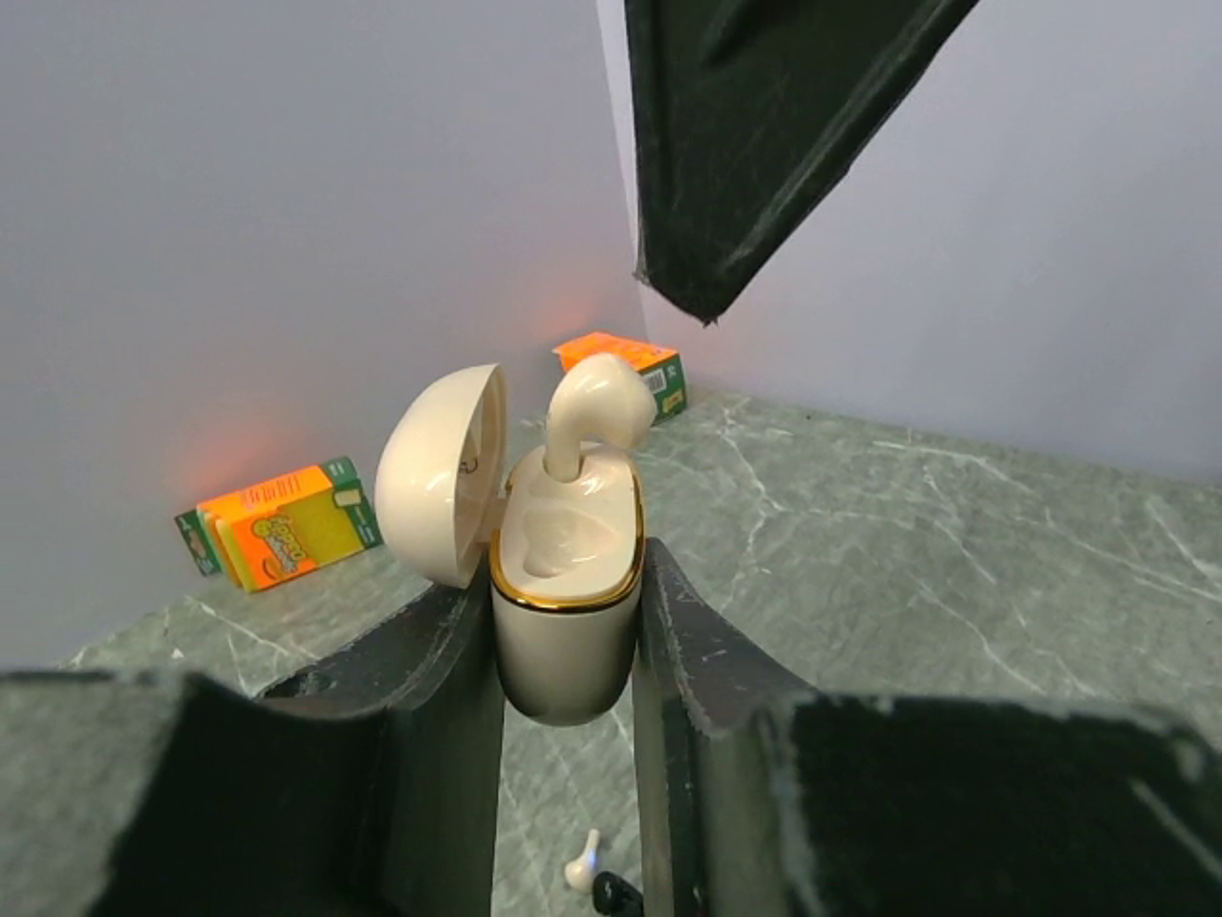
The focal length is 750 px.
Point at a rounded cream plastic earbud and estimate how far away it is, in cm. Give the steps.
Pixel: (604, 400)
Endpoints: (546, 437), (645, 384)
Size in pixels = sqrt((645 - 546)^2 + (437 - 384)^2) = 112 px
Physical size ≈ 1.9 cm
Distance from the camera = focal length * physical size / size in pixels = 750 * 1.9 / 112 = 12.7 cm
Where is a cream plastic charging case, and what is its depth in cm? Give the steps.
Pixel: (562, 543)
Endpoints: (422, 392), (631, 655)
Size in pixels = sqrt((631 - 422)^2 + (655 - 392)^2) = 336 px
Physical size ≈ 5.1 cm
Distance from the camera = focal length * physical size / size in pixels = 750 * 5.1 / 336 = 11.4 cm
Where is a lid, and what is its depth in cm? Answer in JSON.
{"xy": [440, 469], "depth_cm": 10.0}
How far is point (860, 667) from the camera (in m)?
0.461
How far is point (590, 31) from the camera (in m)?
0.825
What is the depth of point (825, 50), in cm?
9.9
